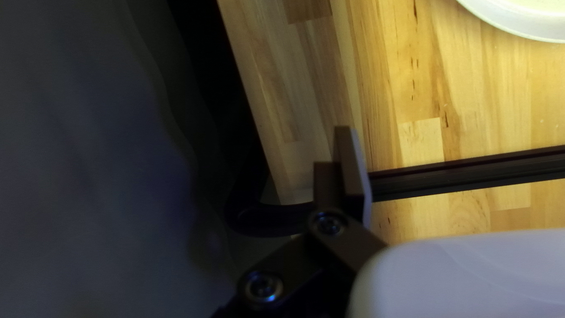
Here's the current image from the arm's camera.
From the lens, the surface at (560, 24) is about 0.29 m away.
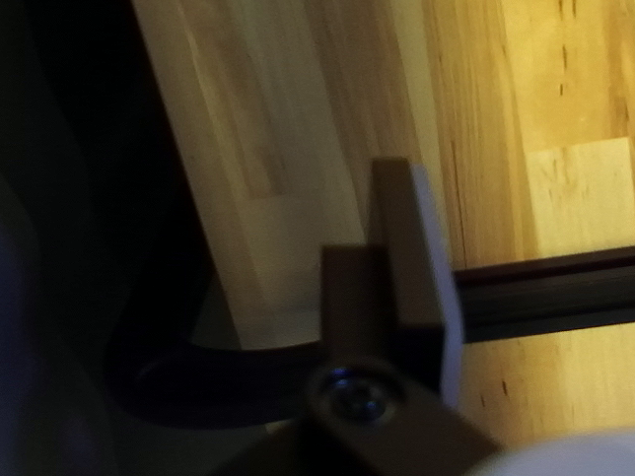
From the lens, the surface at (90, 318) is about 0.50 m away.
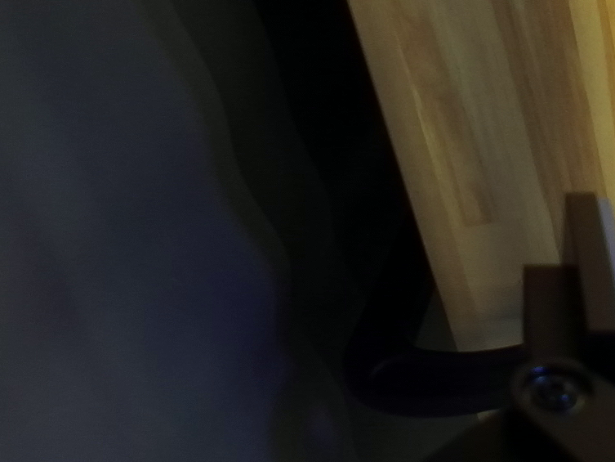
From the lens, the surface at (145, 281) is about 0.39 m away.
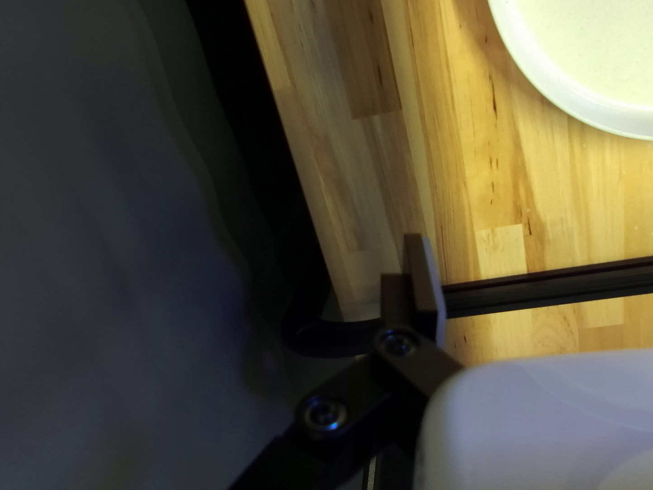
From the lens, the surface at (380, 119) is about 0.33 m away.
